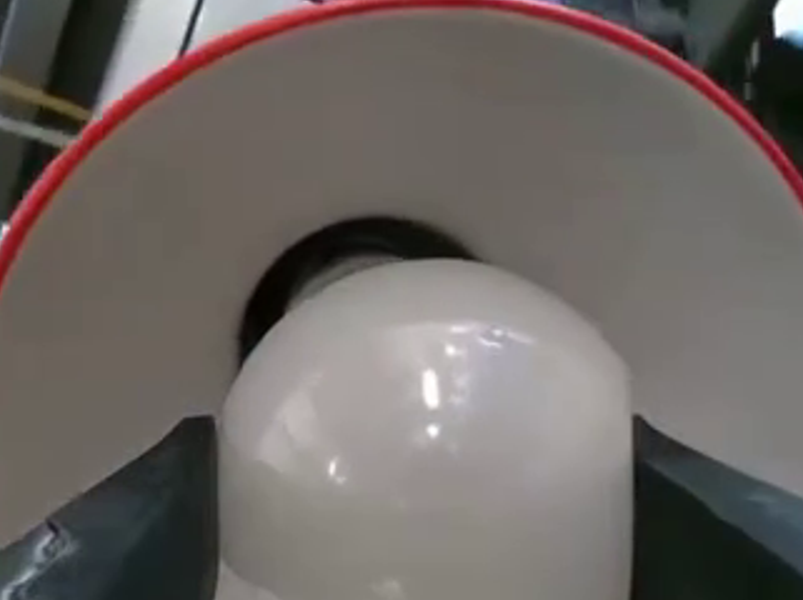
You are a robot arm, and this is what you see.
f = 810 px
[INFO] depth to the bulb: 9.5 cm
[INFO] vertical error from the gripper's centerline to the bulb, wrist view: Up 1.0 cm
